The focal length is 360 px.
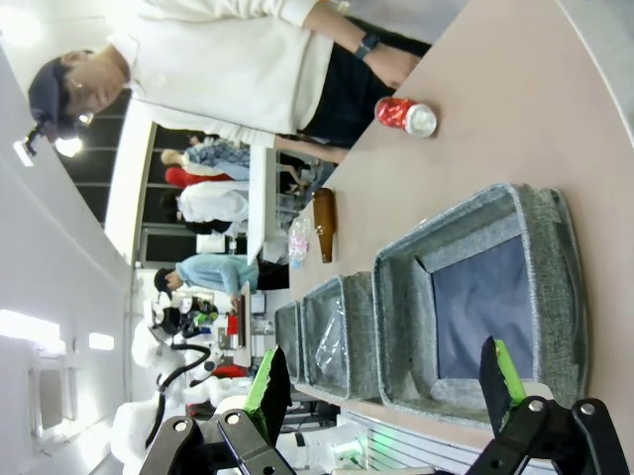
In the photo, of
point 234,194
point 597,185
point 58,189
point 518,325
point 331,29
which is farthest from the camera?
point 234,194

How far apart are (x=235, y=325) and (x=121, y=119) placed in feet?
17.121

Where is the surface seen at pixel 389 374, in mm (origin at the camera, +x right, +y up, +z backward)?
(109, -177, -478)

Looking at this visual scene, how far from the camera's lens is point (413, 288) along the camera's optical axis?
1.706 ft

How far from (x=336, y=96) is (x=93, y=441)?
13.700 ft

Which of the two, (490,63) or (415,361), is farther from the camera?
(415,361)

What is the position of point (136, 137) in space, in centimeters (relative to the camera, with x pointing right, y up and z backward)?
(-315.0, 199.8, -576.5)

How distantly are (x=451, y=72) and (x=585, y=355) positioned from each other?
16.20 inches

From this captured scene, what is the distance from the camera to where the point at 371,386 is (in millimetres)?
554

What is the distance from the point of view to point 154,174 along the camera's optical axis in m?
5.907

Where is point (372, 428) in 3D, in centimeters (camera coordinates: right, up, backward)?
(17.2, -51.1, -92.8)

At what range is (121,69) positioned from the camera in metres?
0.687

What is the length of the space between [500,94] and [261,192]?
1.859 metres

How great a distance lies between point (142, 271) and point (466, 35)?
6.113 meters

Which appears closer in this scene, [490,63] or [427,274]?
[490,63]

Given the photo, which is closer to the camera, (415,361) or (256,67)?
(415,361)

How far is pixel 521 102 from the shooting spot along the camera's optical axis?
334 millimetres

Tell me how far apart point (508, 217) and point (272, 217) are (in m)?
1.813

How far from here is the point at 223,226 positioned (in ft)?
14.786

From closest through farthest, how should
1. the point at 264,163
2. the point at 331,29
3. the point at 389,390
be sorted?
the point at 389,390 → the point at 331,29 → the point at 264,163

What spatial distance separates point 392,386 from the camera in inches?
18.68

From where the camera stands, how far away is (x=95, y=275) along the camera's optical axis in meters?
3.764

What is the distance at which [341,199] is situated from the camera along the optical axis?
2.807 feet
